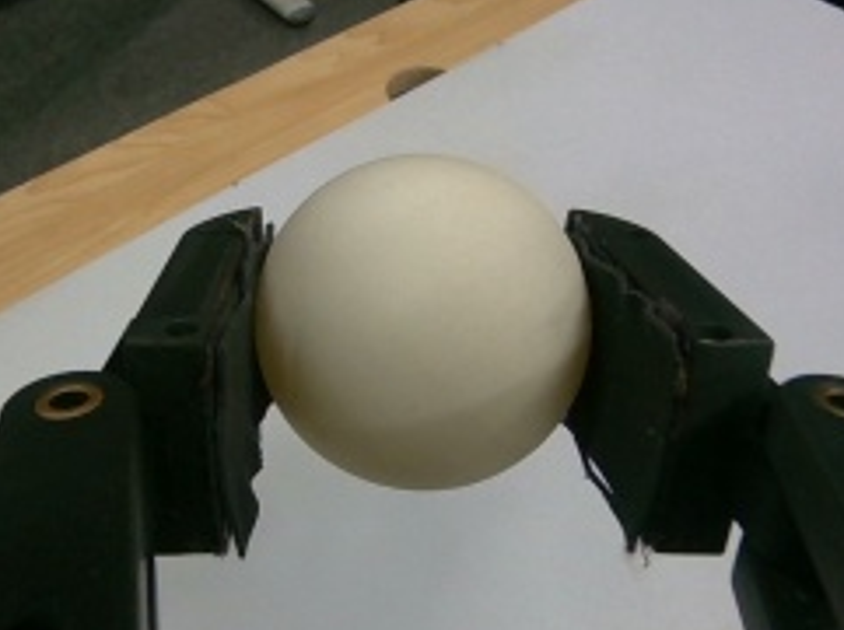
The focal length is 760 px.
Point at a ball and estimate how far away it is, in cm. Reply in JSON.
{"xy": [422, 302], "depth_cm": 8.4}
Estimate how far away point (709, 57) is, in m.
0.46
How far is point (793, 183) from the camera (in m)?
0.39
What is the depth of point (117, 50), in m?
1.56
